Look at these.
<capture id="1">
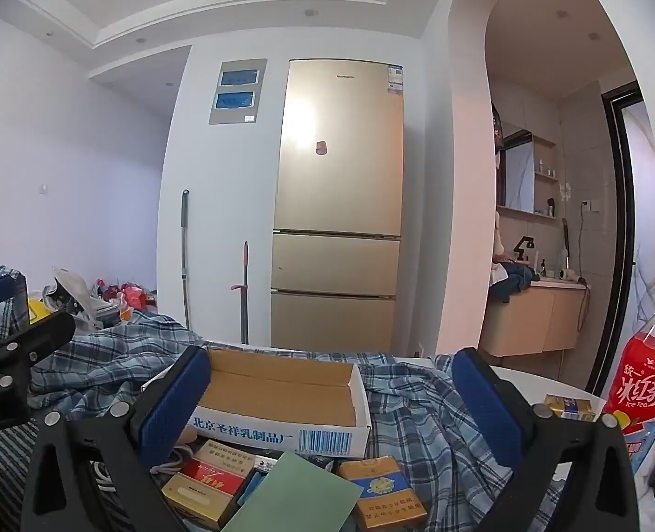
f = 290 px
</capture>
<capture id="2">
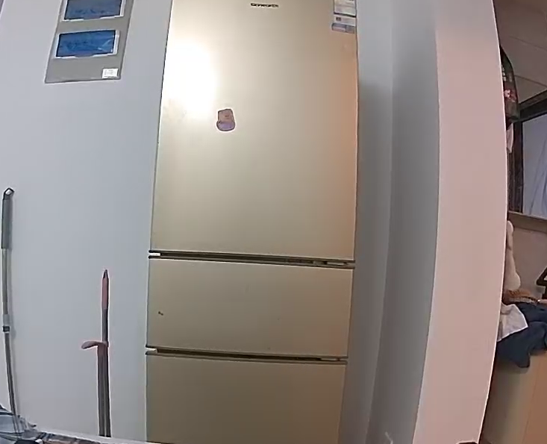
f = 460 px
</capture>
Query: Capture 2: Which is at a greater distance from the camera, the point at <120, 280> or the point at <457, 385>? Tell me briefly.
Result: The point at <120, 280> is deeper.
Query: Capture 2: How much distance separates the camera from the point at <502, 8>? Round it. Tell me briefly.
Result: Around 1.8 m.
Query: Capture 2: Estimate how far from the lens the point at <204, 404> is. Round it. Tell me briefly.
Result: It's 1.1 m away.
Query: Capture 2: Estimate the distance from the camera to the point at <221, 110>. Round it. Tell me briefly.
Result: Close to 1.2 m.
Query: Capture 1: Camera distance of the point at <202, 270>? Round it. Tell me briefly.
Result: The camera is 1.7 m from the point at <202, 270>.
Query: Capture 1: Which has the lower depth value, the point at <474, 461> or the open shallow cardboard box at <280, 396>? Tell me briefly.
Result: Going with the point at <474, 461>.
